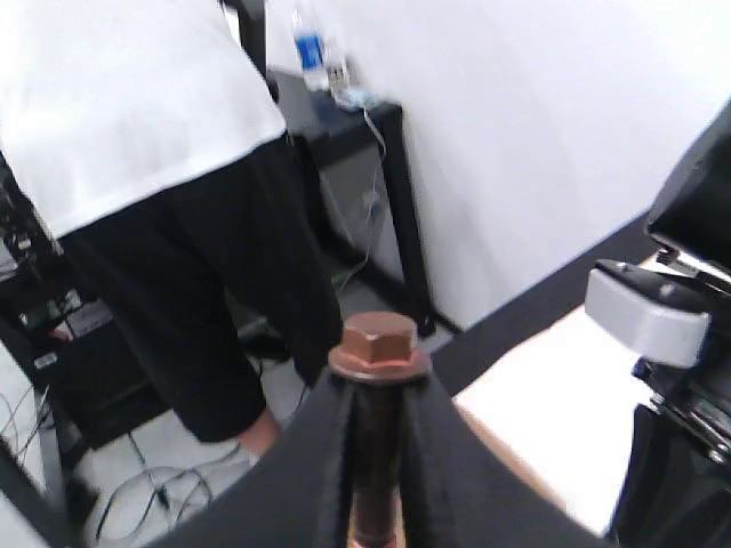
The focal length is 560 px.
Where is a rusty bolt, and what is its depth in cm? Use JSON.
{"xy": [377, 351], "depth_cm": 10.4}
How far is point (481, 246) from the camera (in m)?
1.364
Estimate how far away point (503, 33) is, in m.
0.959
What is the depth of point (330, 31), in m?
1.484
